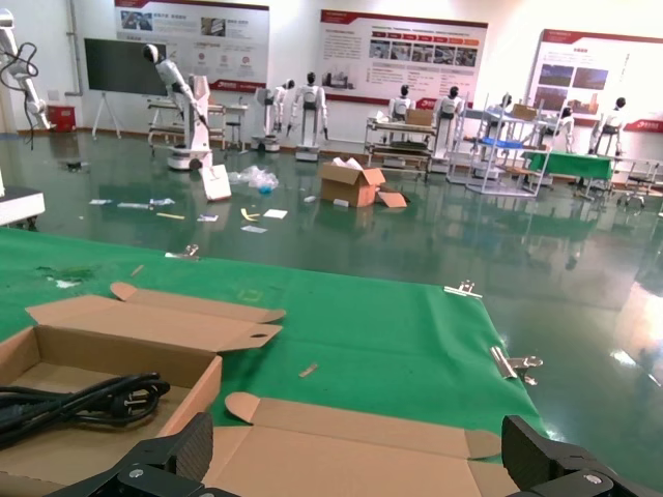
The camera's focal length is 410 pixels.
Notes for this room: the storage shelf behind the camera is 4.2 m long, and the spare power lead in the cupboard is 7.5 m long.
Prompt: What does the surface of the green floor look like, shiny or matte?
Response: Shiny and reflective

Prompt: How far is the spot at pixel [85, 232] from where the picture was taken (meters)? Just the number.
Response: 3.12

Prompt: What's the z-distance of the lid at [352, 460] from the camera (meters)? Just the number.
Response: 0.41

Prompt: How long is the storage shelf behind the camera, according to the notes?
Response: 4.2 m

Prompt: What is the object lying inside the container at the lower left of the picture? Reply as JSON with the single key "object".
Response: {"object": "black cable"}

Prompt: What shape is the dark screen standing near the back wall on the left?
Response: The dark screen is a wide rectangle.

